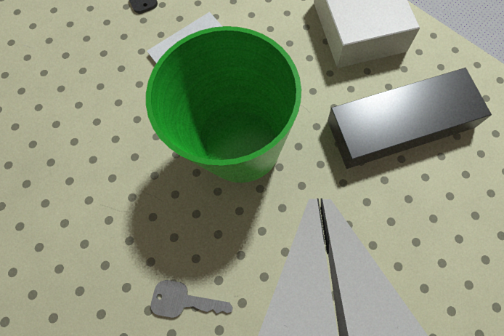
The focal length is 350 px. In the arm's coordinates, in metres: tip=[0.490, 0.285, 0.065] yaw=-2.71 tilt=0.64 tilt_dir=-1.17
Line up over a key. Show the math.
Key: pixel (181, 300)
Where the gripper would land if it went straight down: (304, 235)
Gap right in the picture: about -0.084 m
Gap up in the picture: about -0.045 m
Picture right, in the arm's axes = (cos(yaw), sin(yaw)) = (cos(-2.71), sin(-2.71)) = (-0.908, -0.418)
Picture up, in the arm's axes = (-sin(yaw), cos(yaw)) = (0.418, -0.908)
Move = gap right * picture right + gap up * picture up = -0.084 * (-0.908, -0.418) + (-0.045) * (0.418, -0.908) = (0.057, 0.076) m
Target = tip + move = (0.490, 0.285) + (0.057, 0.076) = (0.547, 0.361) m
Length of the move = sqrt(0.057^2 + 0.076^2) = 0.095 m
Already lined up (within 0.02 m)? 0.095 >= 0.02, so no
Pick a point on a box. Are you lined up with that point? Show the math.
Box: pixel (365, 22)
Where the gripper would land if it went straight down: (304, 235)
Gap right in the picture: about 0.048 m
Gap up in the picture: about 0.163 m
Picture right, in the arm's axes = (cos(yaw), sin(yaw)) = (cos(-2.71), sin(-2.71)) = (-0.908, -0.418)
Picture up, in the arm's axes = (-sin(yaw), cos(yaw)) = (0.418, -0.908)
Move = gap right * picture right + gap up * picture up = 0.048 * (-0.908, -0.418) + 0.163 * (0.418, -0.908) = (0.025, -0.168) m
Target = tip + move = (0.490, 0.285) + (0.025, -0.168) = (0.515, 0.117) m
Length of the move = sqrt(0.025^2 + (-0.168)^2) = 0.170 m
Lined up (within 0.02 m)? 0.170 >= 0.02, so no
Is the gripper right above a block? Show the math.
Block: pixel (407, 117)
Where the gripper would land if it went straight down: (304, 235)
Gap right in the picture: about 0.075 m
Gap up in the picture: about 0.084 m
Picture right, in the arm's axes = (cos(yaw), sin(yaw)) = (cos(-2.71), sin(-2.71)) = (-0.908, -0.418)
Picture up, in the arm's axes = (-sin(yaw), cos(yaw)) = (0.418, -0.908)
Move = gap right * picture right + gap up * picture up = 0.075 * (-0.908, -0.418) + 0.084 * (0.418, -0.908) = (-0.033, -0.108) m
Target = tip + move = (0.490, 0.285) + (-0.033, -0.108) = (0.457, 0.177) m
Length of the move = sqrt((-0.033)^2 + (-0.108)^2) = 0.113 m
Lined up (within 0.02 m)? 0.113 >= 0.02, so no
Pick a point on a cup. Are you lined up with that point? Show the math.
Cup: pixel (225, 100)
Where the gripper would land if it went straight down: (304, 235)
Gap right in the picture: about -0.060 m
Gap up in the picture: about 0.098 m
Picture right, in the arm's axes = (cos(yaw), sin(yaw)) = (cos(-2.71), sin(-2.71)) = (-0.908, -0.418)
Picture up, in the arm's axes = (-sin(yaw), cos(yaw)) = (0.418, -0.908)
Move = gap right * picture right + gap up * picture up = -0.060 * (-0.908, -0.418) + 0.098 * (0.418, -0.908) = (0.095, -0.064) m
Target = tip + move = (0.490, 0.285) + (0.095, -0.064) = (0.585, 0.221) m
Length of the move = sqrt(0.095^2 + (-0.064)^2) = 0.115 m
Lined up (within 0.02 m)? 0.115 >= 0.02, so no
